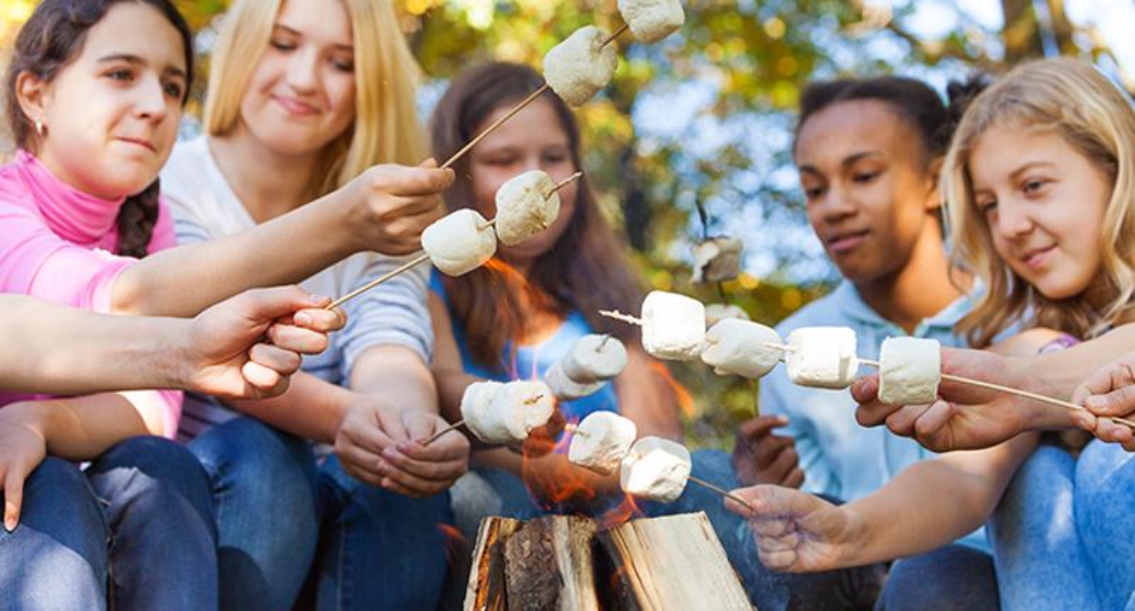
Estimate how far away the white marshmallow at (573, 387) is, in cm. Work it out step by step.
Edge pixels: (546, 370), (596, 392)
Physical span ≈ 9.1 cm
Apparent span = √((596 - 546)² + (392 - 370)²) = 55 px
Focal length ≈ 1240 px
Distance from the camera = focal length · physical span / apparent span = 1240 · 9.1 / 55 = 205.2 cm
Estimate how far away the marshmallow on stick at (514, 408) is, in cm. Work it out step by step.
Edge pixels: (460, 411), (555, 409)
Physical span ≈ 14.7 cm
Apparent span = √((555 - 460)² + (411 - 409)²) = 95 px
Distance from the camera = focal length · physical span / apparent span = 1240 · 14.7 / 95 = 191.9 cm
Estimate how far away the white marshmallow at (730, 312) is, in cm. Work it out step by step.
Edge pixels: (706, 320), (747, 313)
Physical span ≈ 9.3 cm
Apparent span = √((747 - 706)² + (320 - 313)²) = 42 px
Distance from the camera = focal length · physical span / apparent span = 1240 · 9.3 / 42 = 274.6 cm
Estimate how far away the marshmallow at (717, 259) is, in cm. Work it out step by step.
Edge pixels: (693, 259), (740, 259)
Physical span ≈ 10.9 cm
Apparent span = 740 - 693 = 47 px
Distance from the camera = focal length · physical span / apparent span = 1240 · 10.9 / 47 = 287.6 cm
